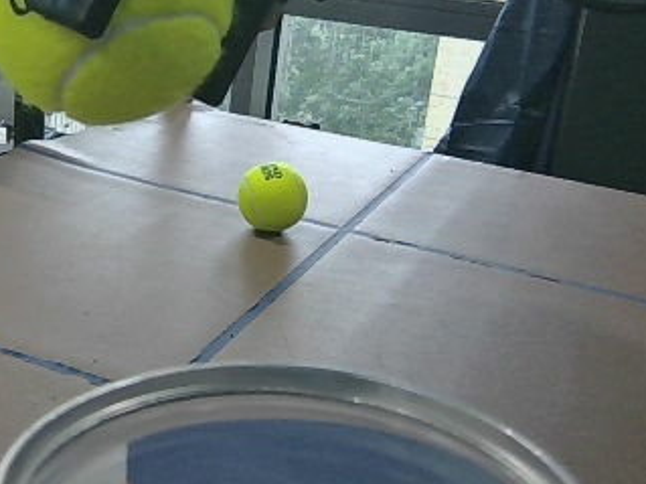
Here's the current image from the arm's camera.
- Camera-to-spot at pixel (116, 337) range, in centimetres? Return JSON.
- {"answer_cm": 66.1}
- Distance of the spot at pixel (318, 246) from the lens, in centimetres? Return JSON.
- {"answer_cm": 90.1}
- Please determine how far apart the spot at pixel (254, 337) and the spot at pixel (116, 337) are. Use centimetres. Return JSON.
- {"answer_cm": 10.1}
- I need to know which is nearer the camera, the spot at pixel (235, 258) or the spot at pixel (254, 337). Return JSON.
- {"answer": "spot at pixel (254, 337)"}
- what depth is the spot at pixel (588, 460) at
Use centimetres. Return JSON.
- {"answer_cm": 60.3}
